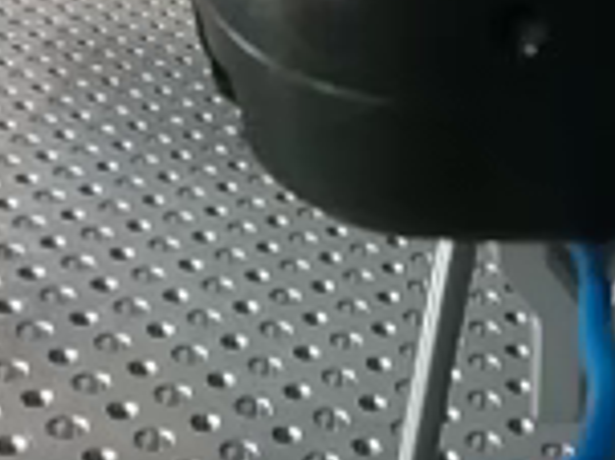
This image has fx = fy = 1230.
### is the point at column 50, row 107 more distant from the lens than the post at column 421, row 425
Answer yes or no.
Yes

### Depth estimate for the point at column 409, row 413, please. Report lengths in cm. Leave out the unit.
24.0

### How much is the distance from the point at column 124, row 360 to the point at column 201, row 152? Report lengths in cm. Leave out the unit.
14.5

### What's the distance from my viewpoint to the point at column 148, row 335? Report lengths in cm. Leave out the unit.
34.3

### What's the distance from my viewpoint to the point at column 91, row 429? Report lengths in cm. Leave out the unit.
30.2

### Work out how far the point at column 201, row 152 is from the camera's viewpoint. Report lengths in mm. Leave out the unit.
461

